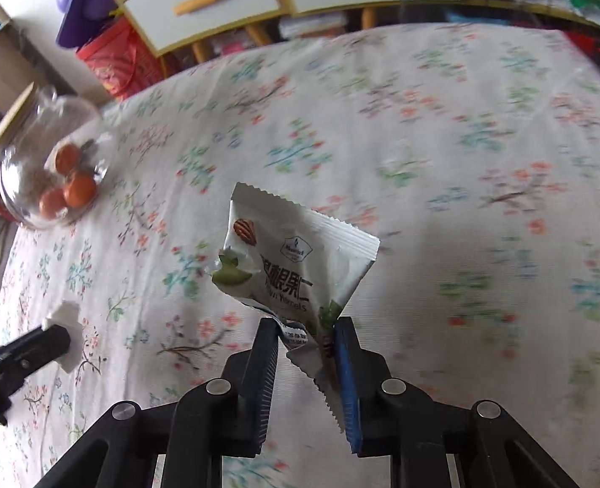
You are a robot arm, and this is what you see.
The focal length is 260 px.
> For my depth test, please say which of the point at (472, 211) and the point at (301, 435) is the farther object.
point at (472, 211)
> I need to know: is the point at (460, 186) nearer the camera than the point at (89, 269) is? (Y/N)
Y
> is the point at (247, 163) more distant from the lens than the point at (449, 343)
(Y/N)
Y
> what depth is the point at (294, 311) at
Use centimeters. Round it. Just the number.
11
